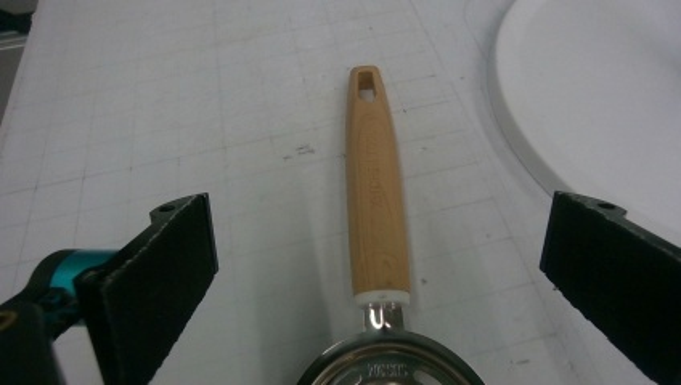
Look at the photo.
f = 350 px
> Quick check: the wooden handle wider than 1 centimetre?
yes
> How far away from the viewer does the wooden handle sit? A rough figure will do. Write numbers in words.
thirteen centimetres
